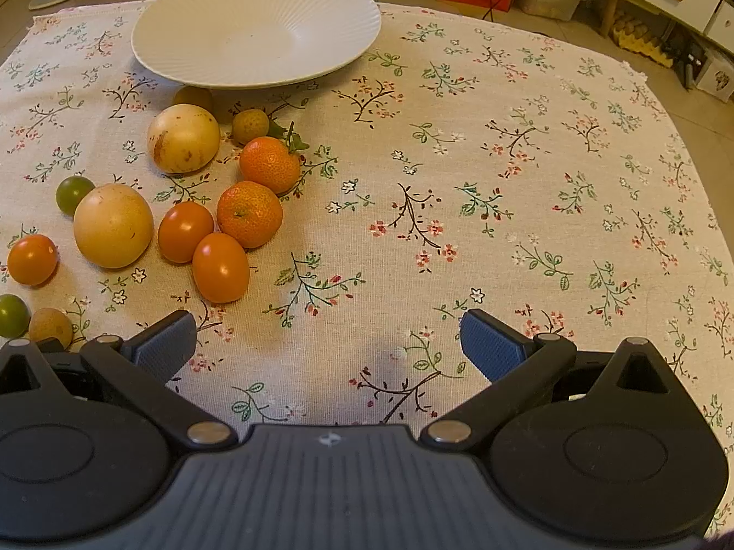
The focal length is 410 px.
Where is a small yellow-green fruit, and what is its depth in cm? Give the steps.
Position in the image: (250, 124)
Endpoints: (232, 133), (267, 117)
Apparent span = sqrt((267 - 232)**2 + (133 - 117)**2) = 38 px
Actual span ~ 2.6 cm
Distance from the camera = focal length * actual span / apparent span = 410 * 2.6 / 38 = 28.1 cm
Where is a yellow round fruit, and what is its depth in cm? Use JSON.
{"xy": [113, 228], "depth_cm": 20.6}
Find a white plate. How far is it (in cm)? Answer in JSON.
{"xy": [248, 26], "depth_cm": 35.2}
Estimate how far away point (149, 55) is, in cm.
27.7
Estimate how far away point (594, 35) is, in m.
1.033
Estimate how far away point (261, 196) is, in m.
0.224
